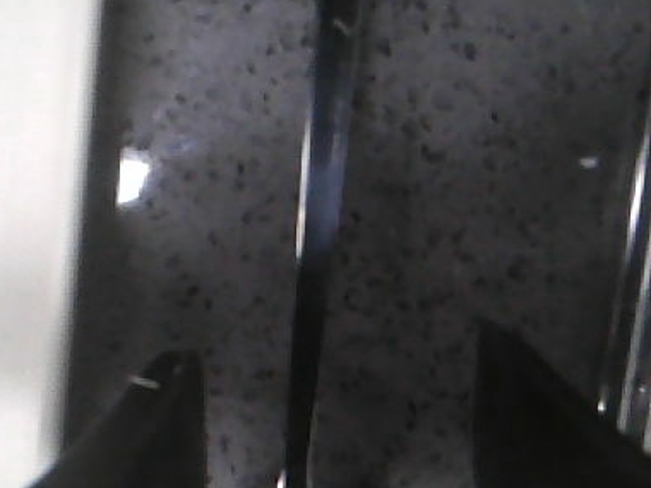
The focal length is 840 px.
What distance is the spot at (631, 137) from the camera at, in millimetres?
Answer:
141
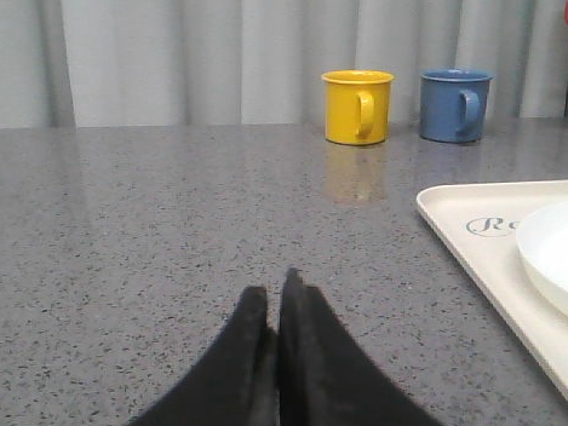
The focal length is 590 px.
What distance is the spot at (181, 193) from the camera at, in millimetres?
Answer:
490
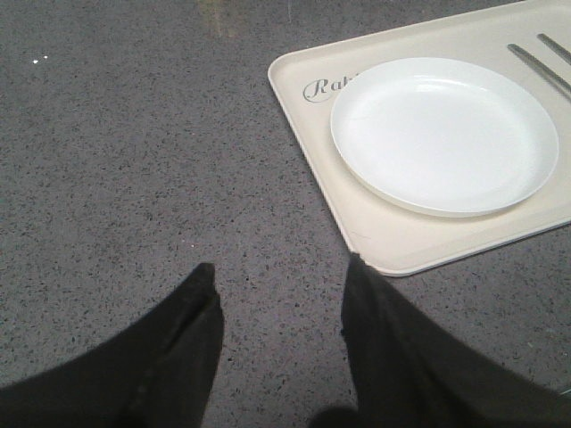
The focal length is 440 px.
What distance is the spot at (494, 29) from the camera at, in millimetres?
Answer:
488
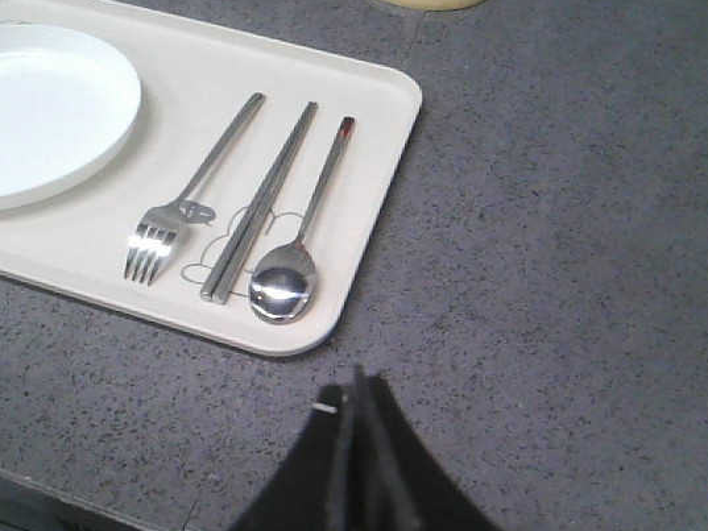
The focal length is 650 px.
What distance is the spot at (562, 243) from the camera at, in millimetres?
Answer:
411
